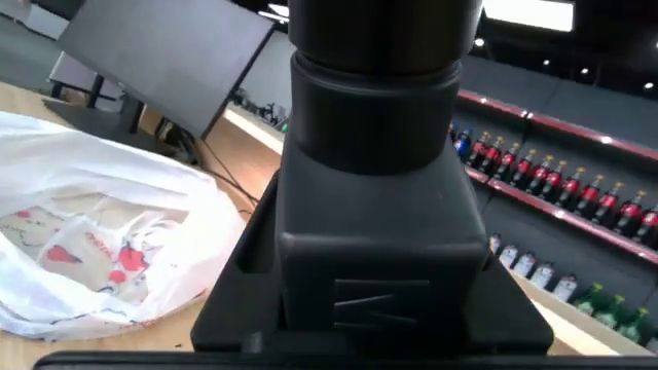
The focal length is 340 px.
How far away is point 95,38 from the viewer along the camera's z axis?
769 mm

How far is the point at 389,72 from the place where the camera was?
0.060m

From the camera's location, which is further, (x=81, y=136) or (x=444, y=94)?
(x=81, y=136)

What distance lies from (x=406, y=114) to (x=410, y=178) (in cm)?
1.4

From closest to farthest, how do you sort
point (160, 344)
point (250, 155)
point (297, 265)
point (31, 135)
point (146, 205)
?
point (297, 265), point (160, 344), point (31, 135), point (146, 205), point (250, 155)

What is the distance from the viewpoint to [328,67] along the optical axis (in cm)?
6.3

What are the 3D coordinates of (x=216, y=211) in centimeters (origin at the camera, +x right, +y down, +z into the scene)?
(-14.3, 3.7, 42.9)

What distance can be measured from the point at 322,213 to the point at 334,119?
0.018m

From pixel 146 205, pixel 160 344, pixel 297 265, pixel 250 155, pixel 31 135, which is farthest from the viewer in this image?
pixel 250 155

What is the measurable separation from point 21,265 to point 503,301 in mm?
326

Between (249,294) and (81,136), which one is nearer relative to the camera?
(249,294)

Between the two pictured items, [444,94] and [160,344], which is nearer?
[444,94]

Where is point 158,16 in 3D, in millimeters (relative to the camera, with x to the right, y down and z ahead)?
(-377, -367, 742)

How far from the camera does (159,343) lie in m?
0.293

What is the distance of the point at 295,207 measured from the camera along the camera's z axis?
0.064 meters

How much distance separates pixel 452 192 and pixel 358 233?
22 mm

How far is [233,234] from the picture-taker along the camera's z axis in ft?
1.270

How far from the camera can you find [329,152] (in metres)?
0.069

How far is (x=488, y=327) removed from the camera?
68 millimetres

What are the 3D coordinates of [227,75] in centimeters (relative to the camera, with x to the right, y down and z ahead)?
(-20.8, -22.0, 69.1)

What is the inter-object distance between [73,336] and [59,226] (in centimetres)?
16.8

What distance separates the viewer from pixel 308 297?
0.214 ft

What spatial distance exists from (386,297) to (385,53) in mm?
45
